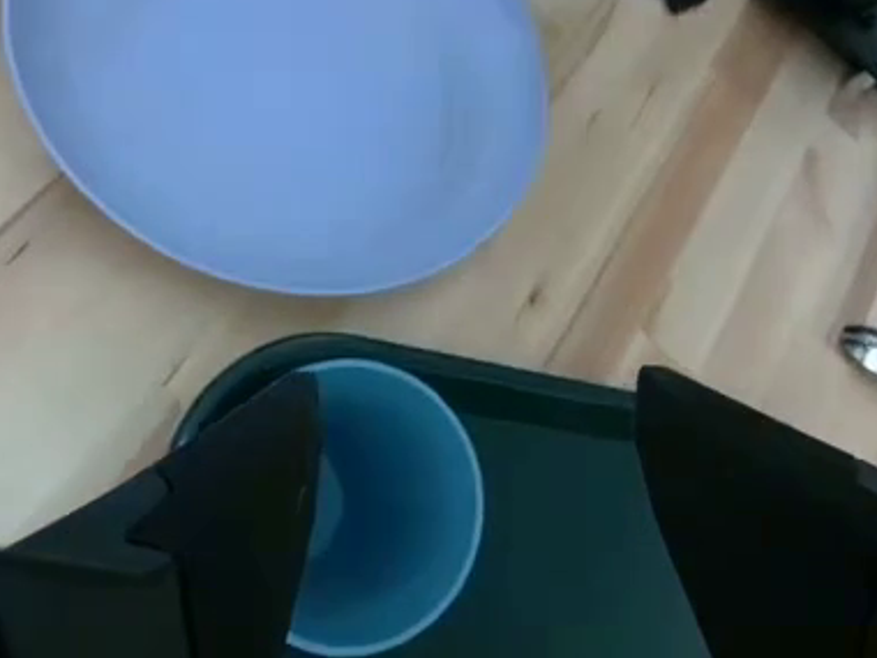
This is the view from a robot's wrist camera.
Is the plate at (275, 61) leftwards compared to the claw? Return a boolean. true
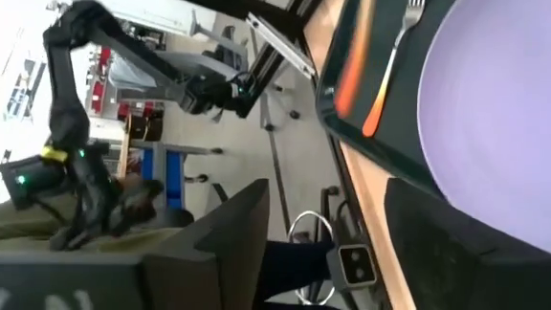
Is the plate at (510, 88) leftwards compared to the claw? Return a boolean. false
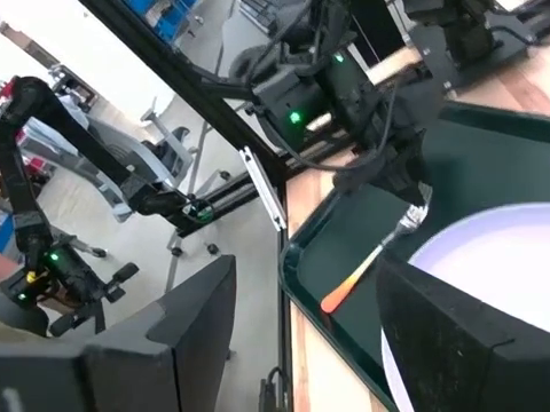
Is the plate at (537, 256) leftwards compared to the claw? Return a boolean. false
